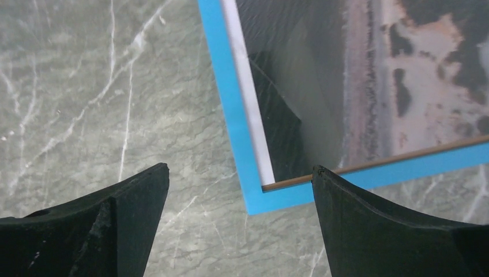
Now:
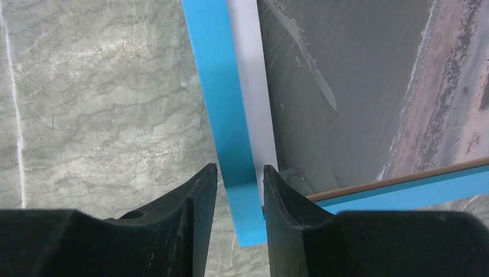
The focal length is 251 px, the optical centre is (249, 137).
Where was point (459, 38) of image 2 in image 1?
[368, 75]
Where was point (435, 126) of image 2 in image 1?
[370, 128]
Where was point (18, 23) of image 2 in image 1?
[137, 84]
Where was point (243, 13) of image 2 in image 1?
[242, 71]
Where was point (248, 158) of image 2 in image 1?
[248, 148]
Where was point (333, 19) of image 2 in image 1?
[291, 71]
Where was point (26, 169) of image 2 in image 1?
[124, 162]
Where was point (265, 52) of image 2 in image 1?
[255, 89]
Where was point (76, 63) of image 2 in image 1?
[159, 101]
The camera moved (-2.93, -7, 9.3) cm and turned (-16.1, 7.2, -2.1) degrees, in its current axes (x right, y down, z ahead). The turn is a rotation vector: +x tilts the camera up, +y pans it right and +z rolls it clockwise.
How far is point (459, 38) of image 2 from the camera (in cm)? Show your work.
Same point in image 1: (368, 75)
Lens distortion: small
Without the rotation = (368, 75) rotated by (16.1, -7.2, 2.1) degrees = (346, 2)
Disparity in x = 346 - 459 = -113 px
Pixels from centre = 346 - 249 = 97 px
Depth = (focal length * move right - pixels from centre * move ahead) / disparity = (251 * (-2.93) - 97 * 9.3) / (-113) = (-735.43 - 902.1) / (-113) = -1637.53 / (-113) = 14.5 cm
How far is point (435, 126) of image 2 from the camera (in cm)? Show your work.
Same point in image 1: (370, 128)
Lens distortion: small
Without the rotation = (370, 128) rotated by (16.1, -7.2, 2.1) degrees = (339, 61)
Disparity in x = 339 - 435 = -96 px
Pixels from centre = 339 - 249 = 90 px
Depth = (focal length * move right - pixels from centre * move ahead) / disparity = (251 * (-2.93) - 90 * 9.3) / (-96) = (-735.43 - 837) / (-96) = -1572.43 / (-96) = 16.4 cm
